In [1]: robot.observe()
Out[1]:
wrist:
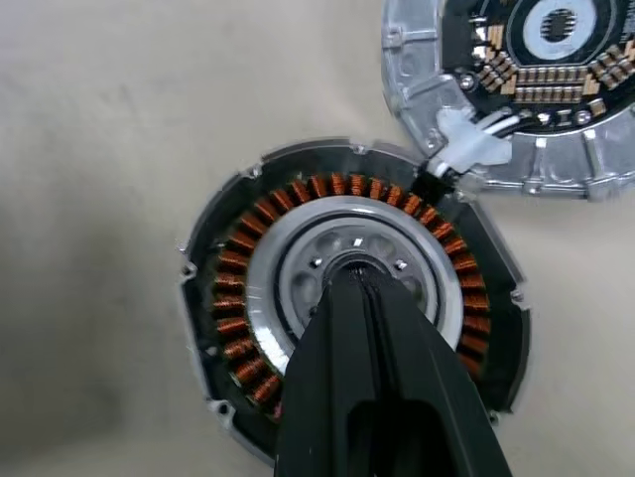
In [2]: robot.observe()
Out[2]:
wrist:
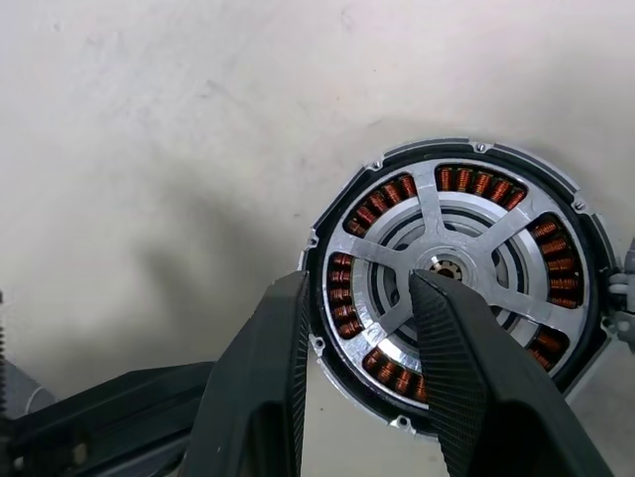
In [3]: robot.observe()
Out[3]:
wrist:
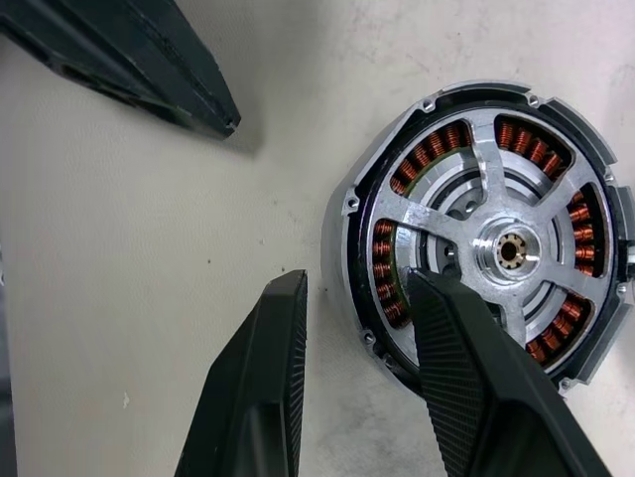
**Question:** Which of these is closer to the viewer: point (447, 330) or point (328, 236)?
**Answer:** point (447, 330)

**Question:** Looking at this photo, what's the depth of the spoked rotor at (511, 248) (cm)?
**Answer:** about 10.7 cm

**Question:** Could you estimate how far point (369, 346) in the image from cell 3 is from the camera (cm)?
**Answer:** about 9.9 cm

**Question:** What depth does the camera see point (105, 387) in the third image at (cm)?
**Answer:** about 10.7 cm

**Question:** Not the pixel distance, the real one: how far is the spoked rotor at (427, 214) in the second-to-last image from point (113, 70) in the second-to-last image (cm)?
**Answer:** about 19.9 cm

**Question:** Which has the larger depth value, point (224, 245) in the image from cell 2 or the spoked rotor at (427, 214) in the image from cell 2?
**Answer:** point (224, 245) in the image from cell 2

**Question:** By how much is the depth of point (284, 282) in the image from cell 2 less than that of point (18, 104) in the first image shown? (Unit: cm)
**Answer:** 5.3 cm

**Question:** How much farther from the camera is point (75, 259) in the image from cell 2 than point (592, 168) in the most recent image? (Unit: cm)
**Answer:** 8.5 cm

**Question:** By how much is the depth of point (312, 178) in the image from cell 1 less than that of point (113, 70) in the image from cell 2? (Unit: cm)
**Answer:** 9.7 cm

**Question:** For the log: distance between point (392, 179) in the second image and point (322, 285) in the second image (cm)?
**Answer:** about 3.8 cm

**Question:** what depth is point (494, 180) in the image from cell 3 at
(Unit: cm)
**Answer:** about 10.8 cm

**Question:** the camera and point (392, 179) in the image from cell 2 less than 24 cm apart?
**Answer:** yes

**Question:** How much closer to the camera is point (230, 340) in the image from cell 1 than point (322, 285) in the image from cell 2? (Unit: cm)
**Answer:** 2.0 cm

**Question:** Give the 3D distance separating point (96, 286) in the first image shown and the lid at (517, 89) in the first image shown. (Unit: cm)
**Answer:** about 13.6 cm

